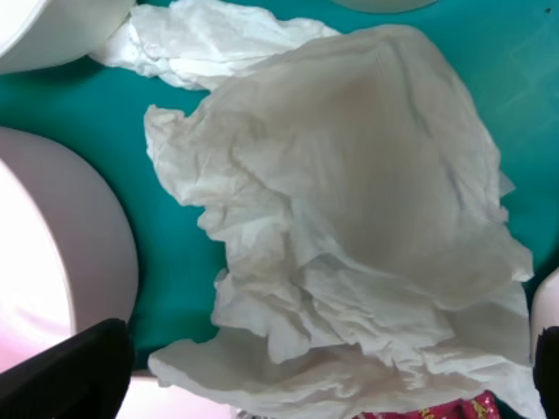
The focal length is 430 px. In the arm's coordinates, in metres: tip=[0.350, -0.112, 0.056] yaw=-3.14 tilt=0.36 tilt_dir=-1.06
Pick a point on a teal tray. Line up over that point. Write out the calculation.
Teal tray: pixel (507, 28)
Spot straight below the gripper: (343, 312)
Error right in the picture ≈ 0.043 m
Error up in the picture ≈ 0.079 m
Picture right, in the arm's axes = (cos(yaw), sin(yaw)) = (cos(-3.14), sin(-3.14)) = (-1.000, -0.002)
Picture up, in the arm's axes = (-sin(yaw), cos(yaw)) = (0.002, -1.000)
Move = error right × picture right + error up × picture up = 0.043 × (-1.000, -0.002) + 0.079 × (0.002, -1.000) = (-0.043, -0.079) m
Target = tip + move = (0.350, -0.112) + (-0.043, -0.079) = (0.307, -0.191) m
Distance to move = √((-0.043)² + (-0.079)²) = 0.090 m
Lined up before moving (within 0.02 m)? 0.090 ≥ 0.02, so no
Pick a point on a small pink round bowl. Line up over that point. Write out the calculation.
Small pink round bowl: pixel (28, 253)
Spot straight below the gripper: (343, 312)
Error right in the picture ≈ -0.141 m
Error up in the picture ≈ -0.006 m (as if seen from straight overhead; perspective puts the point's pixel above the landing spot)
Picture right, in the arm's axes = (cos(yaw), sin(yaw)) = (cos(-3.14), sin(-3.14)) = (-1.000, -0.002)
Picture up, in the arm's axes = (-sin(yaw), cos(yaw)) = (0.002, -1.000)
Move = error right × picture right + error up × picture up = -0.141 × (-1.000, -0.002) + (-0.006) × (0.002, -1.000) = (0.141, 0.006) m
Target = tip + move = (0.350, -0.112) + (0.141, 0.006) = (0.491, -0.106) m
Distance to move = √(0.141² + 0.006²) = 0.141 m
Lined up before moving (within 0.02 m)? 0.141 ≥ 0.02, so no
